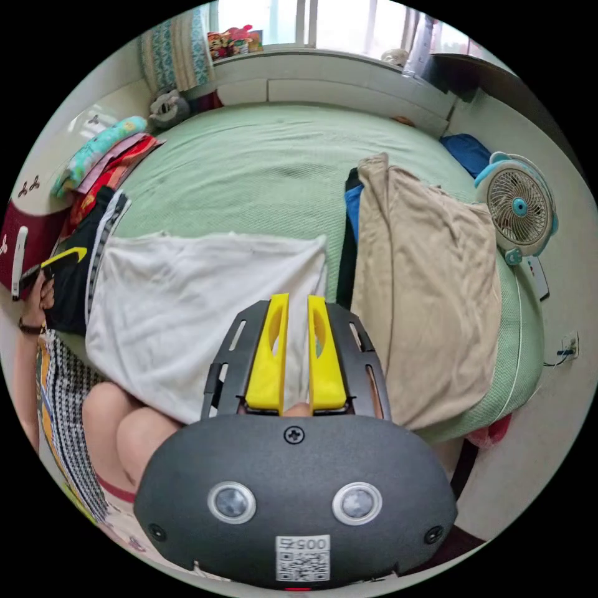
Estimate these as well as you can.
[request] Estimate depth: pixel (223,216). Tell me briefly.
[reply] From the lens, pixel (223,216) is about 0.325 m away.
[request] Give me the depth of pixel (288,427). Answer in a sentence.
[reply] By my estimate, pixel (288,427) is 0.046 m from the camera.
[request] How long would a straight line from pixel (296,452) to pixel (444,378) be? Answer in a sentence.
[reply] The real-world distance between pixel (296,452) and pixel (444,378) is approximately 0.206 m.
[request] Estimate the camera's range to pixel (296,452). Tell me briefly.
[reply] Pixel (296,452) is at a depth of 0.040 m.
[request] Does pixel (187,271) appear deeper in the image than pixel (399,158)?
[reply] no
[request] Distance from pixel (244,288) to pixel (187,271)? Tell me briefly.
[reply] Between pixel (187,271) and pixel (244,288), the distance is 0.127 m.
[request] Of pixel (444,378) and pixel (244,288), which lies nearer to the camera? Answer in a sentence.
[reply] When pixel (444,378) and pixel (244,288) are compared by distance to the camera, the closer is pixel (444,378).
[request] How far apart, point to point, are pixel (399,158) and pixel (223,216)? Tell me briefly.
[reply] Pixel (399,158) and pixel (223,216) are 0.649 m apart.
